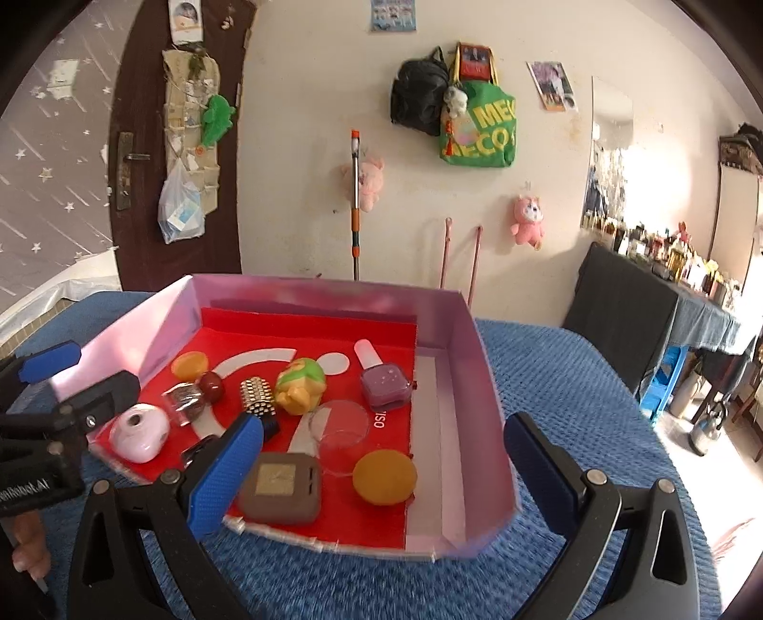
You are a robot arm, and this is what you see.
Check which of the green-hooded figurine seen at column 300, row 386 and the yellow-orange disc seen at column 385, row 476 is farther from the camera.
A) the yellow-orange disc
B) the green-hooded figurine
Answer: B)
The purple square nail-polish bottle — how wide is it in reality?
A) 3.3 cm
B) 13.5 cm
C) 6.7 cm
Answer: A)
So how far is the green-hooded figurine seen at column 300, row 386 from the purple square nail-polish bottle seen at column 385, row 384?
A) 6.5 cm
B) 3.8 cm
Answer: A)
